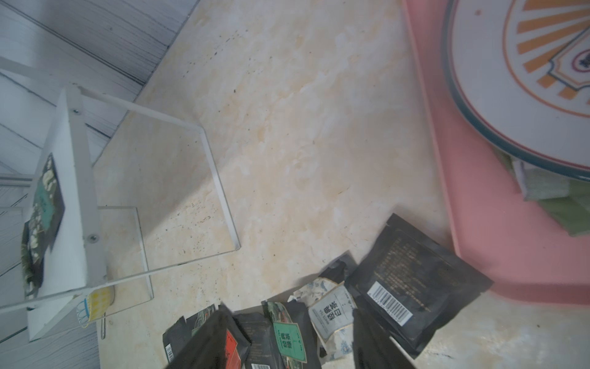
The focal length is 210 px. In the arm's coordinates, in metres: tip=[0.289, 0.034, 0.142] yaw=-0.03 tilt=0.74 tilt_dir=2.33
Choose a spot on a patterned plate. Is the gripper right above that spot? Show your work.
Patterned plate: at (510, 80)
Spot straight below the gripper: (362, 257)
Offset right in the image ≈ 0.098 m
Offset up in the image ≈ 0.124 m
Image right, in the arm's axes = (cos(yaw), sin(yaw)) = (cos(-0.03), sin(-0.03)) = (1.000, -0.030)
Image up, in the arm's axes = (-sin(yaw), cos(yaw)) = (0.030, 1.000)
Move = offset right × image right + offset up × image up = 0.098 × (1.000, -0.030) + 0.124 × (0.030, 1.000) = (0.102, 0.121) m
Target = tip + move = (0.289, 0.034) + (0.102, 0.121) = (0.391, 0.155) m
Length of the move = √(0.102² + 0.121²) = 0.158 m
Lined up (within 0.02 m)? 0.158 ≥ 0.02, so no
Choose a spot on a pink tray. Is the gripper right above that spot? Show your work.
Pink tray: at (479, 239)
Spot straight below the gripper: (362, 257)
Offset right in the image ≈ 0.084 m
Offset up in the image ≈ 0.025 m
Image right, in the arm's axes = (cos(yaw), sin(yaw)) = (cos(-0.03), sin(-0.03)) = (1.000, -0.030)
Image up, in the arm's axes = (-sin(yaw), cos(yaw)) = (0.030, 1.000)
Move = offset right × image right + offset up × image up = 0.084 × (1.000, -0.030) + 0.025 × (0.030, 1.000) = (0.085, 0.022) m
Target = tip + move = (0.289, 0.034) + (0.085, 0.022) = (0.374, 0.056) m
Length of the move = √(0.085² + 0.022²) = 0.088 m
Lined up (within 0.02 m)? 0.088 ≥ 0.02, so no
